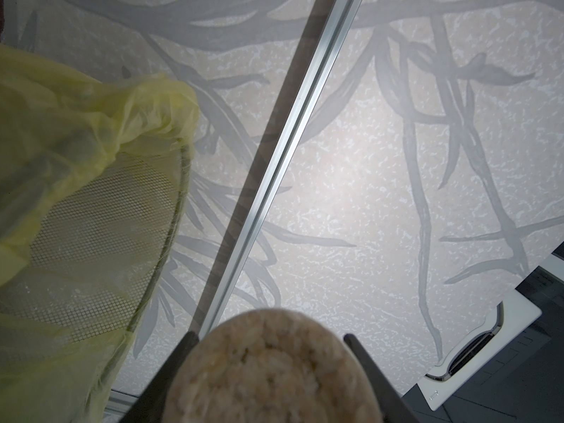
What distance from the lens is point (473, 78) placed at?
0.358m

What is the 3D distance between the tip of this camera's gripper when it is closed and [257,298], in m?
0.448

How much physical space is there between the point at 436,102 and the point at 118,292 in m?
0.500

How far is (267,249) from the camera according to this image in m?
0.473

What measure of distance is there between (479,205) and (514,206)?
6.4 centimetres

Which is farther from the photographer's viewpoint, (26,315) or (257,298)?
(257,298)

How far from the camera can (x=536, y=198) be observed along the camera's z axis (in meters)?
0.438

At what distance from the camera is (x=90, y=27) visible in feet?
1.048

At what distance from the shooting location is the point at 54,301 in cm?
23.5

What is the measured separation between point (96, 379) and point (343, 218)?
393 millimetres

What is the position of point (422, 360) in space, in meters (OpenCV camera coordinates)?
(0.347, 0.345, 0.599)

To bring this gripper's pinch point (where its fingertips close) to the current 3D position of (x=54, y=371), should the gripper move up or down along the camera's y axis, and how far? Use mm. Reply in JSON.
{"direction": "down", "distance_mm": 80}

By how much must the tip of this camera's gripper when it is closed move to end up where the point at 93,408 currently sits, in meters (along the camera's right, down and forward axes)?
(-0.162, 0.110, 0.106)

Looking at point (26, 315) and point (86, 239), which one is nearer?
point (26, 315)

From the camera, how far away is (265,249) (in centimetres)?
47.2

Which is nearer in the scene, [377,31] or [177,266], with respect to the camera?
[377,31]

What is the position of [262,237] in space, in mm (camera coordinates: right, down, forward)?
(-39, 47, 462)

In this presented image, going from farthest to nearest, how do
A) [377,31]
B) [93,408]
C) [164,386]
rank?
1. [377,31]
2. [93,408]
3. [164,386]

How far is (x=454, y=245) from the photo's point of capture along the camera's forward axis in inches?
18.67

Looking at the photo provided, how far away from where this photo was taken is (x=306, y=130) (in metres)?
0.385

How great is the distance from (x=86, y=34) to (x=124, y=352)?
1.296 ft

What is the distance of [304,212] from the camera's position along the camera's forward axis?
443 millimetres

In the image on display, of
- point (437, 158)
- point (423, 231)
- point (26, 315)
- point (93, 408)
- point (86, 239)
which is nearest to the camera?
point (93, 408)

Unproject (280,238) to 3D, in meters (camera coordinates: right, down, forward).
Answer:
(-0.003, 0.049, 0.464)

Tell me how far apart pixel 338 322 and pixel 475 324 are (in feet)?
1.009

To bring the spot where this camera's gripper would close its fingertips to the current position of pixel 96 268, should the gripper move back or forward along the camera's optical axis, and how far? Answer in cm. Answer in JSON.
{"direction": "forward", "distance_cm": 16.1}

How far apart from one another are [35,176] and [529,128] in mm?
580
